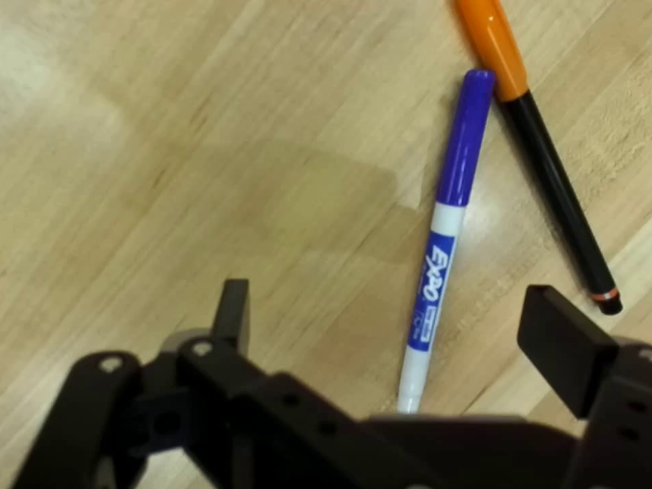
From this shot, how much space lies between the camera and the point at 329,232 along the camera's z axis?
185mm

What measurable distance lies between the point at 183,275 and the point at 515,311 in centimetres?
13.7

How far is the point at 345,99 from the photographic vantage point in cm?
17.1

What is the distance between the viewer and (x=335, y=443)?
7.9 centimetres

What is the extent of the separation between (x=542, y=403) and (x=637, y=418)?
155mm

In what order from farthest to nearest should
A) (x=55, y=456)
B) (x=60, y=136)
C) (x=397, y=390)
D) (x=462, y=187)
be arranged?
(x=397, y=390) > (x=462, y=187) > (x=60, y=136) > (x=55, y=456)

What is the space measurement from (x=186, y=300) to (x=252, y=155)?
0.192 ft

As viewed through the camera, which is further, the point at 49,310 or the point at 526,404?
the point at 526,404

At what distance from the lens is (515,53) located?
0.173 m

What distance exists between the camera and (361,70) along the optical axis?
0.170 meters

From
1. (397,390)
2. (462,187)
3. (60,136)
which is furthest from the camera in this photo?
(397,390)

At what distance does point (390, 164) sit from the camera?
0.182 metres

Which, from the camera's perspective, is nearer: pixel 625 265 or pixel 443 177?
pixel 443 177

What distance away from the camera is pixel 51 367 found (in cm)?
17.7

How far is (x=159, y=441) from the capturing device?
0.110 metres

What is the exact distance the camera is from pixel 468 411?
22.4cm

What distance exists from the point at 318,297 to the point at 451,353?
65 mm

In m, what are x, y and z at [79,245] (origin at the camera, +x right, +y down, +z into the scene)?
(-0.085, 0.000, 0.166)

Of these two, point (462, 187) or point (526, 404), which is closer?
point (462, 187)

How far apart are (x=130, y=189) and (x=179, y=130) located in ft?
0.086

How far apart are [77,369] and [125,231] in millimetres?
76

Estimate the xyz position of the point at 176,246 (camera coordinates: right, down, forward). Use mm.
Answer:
(-53, 1, 174)

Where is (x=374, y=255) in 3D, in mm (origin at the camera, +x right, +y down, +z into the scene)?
(18, 4, 191)
